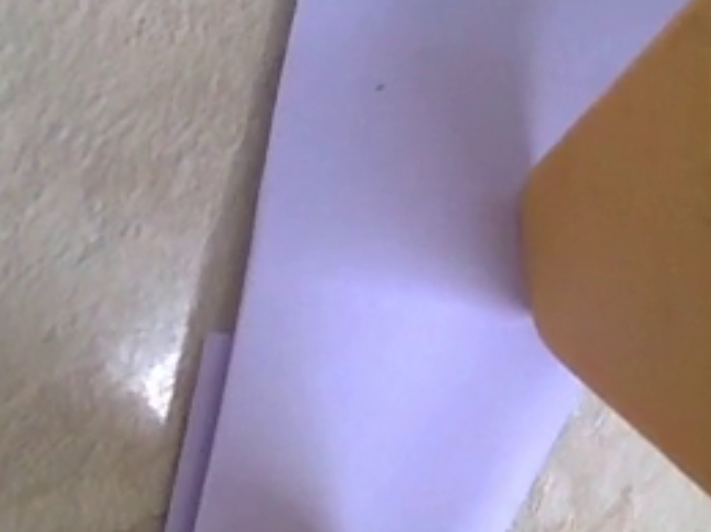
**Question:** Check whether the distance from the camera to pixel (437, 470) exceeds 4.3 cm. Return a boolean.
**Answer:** True

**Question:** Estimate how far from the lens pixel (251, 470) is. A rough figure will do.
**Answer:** Approx. 0.09 m.

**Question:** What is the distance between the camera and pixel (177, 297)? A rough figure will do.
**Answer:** Approx. 0.08 m.

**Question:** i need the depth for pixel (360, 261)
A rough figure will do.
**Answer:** Approx. 0.09 m.

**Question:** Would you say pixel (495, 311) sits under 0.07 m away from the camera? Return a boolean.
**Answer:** False

